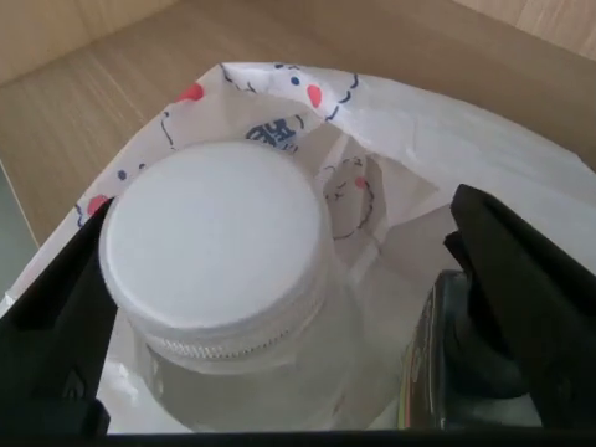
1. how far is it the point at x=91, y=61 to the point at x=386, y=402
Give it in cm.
about 43.2 cm
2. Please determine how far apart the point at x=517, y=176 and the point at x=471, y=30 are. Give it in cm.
about 30.5 cm
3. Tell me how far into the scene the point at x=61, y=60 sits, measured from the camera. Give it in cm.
about 42.6 cm
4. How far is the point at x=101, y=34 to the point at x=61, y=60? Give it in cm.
about 5.3 cm
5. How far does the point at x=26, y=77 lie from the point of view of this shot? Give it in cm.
about 41.3 cm
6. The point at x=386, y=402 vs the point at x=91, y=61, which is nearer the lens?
the point at x=386, y=402
